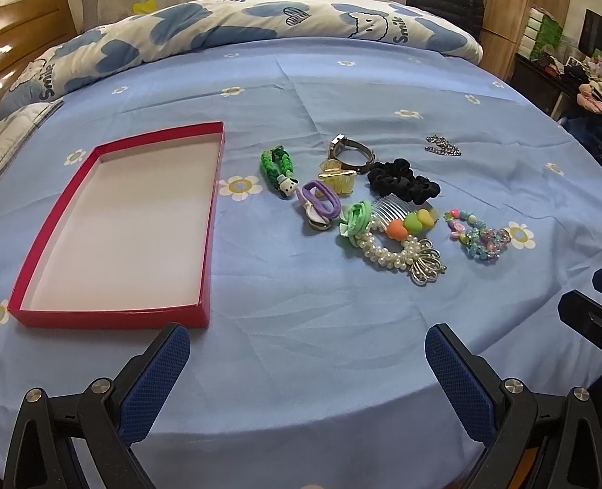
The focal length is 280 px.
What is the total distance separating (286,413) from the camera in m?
0.152

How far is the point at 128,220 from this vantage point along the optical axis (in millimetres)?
264

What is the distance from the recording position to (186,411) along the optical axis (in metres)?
0.149

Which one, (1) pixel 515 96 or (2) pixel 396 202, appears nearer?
(2) pixel 396 202

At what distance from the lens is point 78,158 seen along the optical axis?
0.354m

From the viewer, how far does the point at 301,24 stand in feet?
2.375

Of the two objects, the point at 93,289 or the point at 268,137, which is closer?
the point at 93,289

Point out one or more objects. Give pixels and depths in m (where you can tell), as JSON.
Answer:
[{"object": "green braided band", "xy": [275, 163]}, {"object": "watch", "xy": [348, 150], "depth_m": 0.359}, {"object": "pearl bracelet", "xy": [385, 253]}, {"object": "folded blue-and-white quilt", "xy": [275, 21], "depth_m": 0.703}, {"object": "silver chain", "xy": [443, 146]}, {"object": "colourful bead bracelet", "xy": [482, 237]}]

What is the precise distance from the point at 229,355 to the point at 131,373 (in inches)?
4.50

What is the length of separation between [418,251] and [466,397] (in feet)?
0.590

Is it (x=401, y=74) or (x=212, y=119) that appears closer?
(x=212, y=119)

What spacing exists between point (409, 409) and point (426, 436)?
24mm

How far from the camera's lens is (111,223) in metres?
0.262

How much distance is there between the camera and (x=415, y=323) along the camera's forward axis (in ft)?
0.639

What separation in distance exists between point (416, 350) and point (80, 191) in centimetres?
42.5

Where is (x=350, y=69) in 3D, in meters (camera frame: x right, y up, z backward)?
(0.121, 0.437, -0.601)

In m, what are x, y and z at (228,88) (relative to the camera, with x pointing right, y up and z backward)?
(-0.147, 0.312, -0.494)

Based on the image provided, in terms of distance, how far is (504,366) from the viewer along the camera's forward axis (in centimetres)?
16.5
